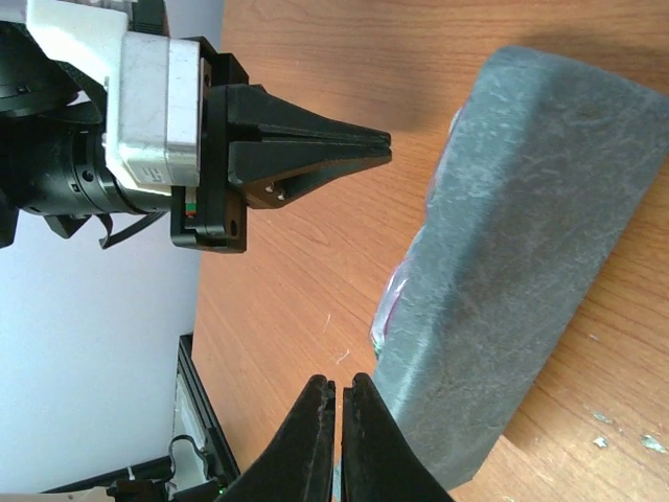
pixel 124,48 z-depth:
0.12 meters
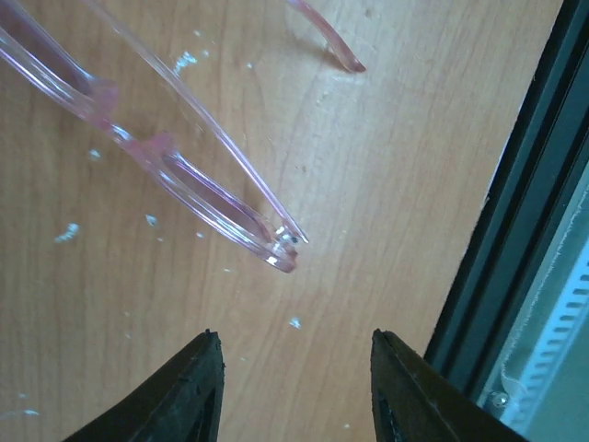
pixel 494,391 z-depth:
0.26 meters
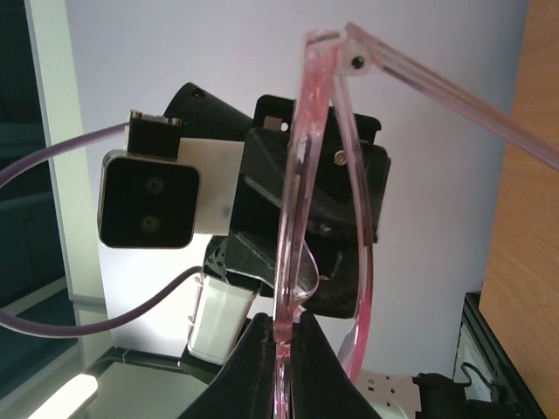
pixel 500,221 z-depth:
0.57 meters
